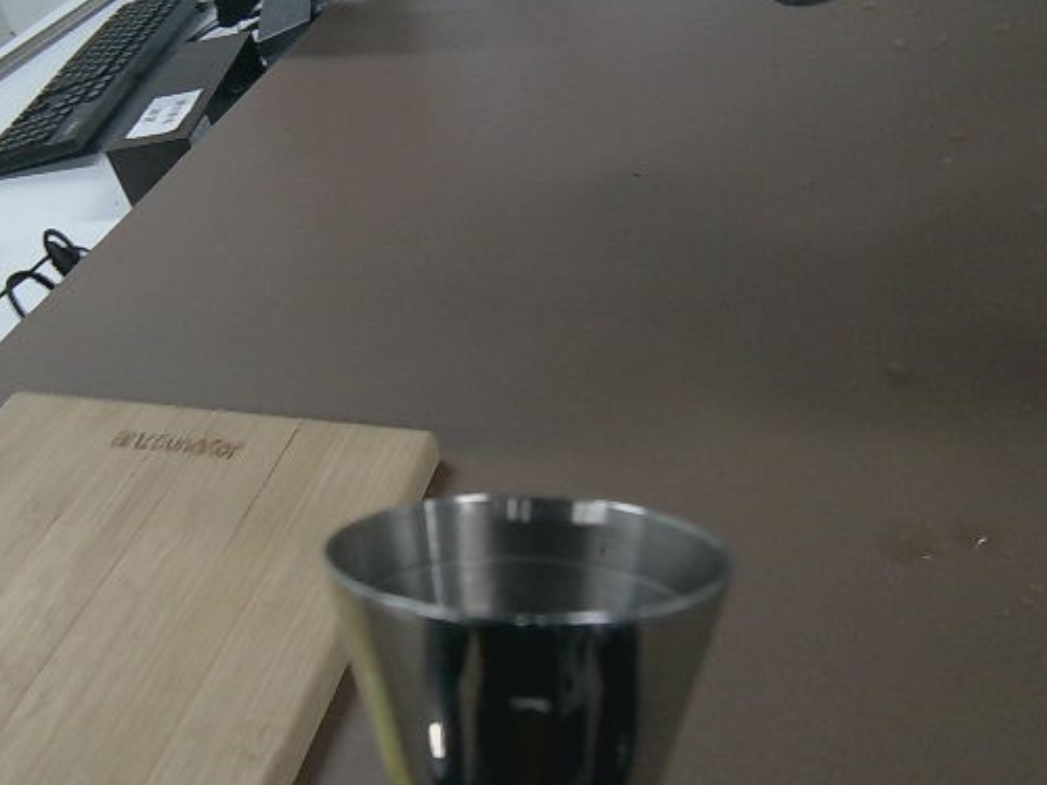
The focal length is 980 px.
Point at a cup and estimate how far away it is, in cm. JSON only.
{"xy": [525, 634], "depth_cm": 10.0}
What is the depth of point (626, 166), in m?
0.57
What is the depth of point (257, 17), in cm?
110.4
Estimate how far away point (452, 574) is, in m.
0.14
